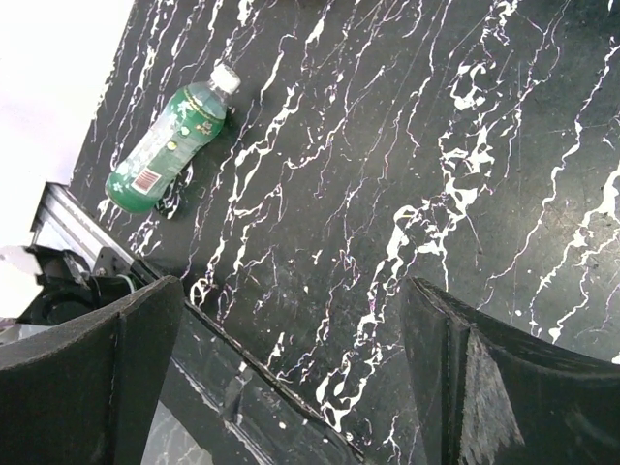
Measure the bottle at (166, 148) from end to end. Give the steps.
Actual size ≈ 21.7 cm
Edge pixels: (120, 206), (232, 69)
Apparent size = sqrt((232 - 120)^2 + (206 - 69)^2) = 177 px
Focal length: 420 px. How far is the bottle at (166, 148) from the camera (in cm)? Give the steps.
Depth = focal length * actual size / apparent size = 420 * 21.7 / 177 = 51.5 cm
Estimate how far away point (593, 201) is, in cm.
29.8
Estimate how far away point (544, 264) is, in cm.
31.1
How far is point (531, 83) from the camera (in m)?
0.330
